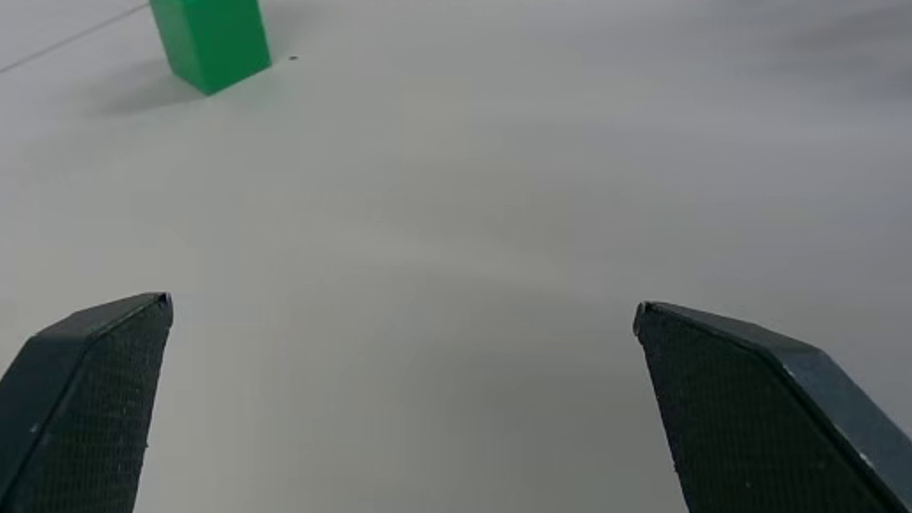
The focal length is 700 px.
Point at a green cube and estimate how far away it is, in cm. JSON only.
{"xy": [205, 2], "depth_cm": 26.6}
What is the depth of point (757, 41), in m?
0.249
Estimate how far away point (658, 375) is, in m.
0.096
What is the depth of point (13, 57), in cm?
34.2
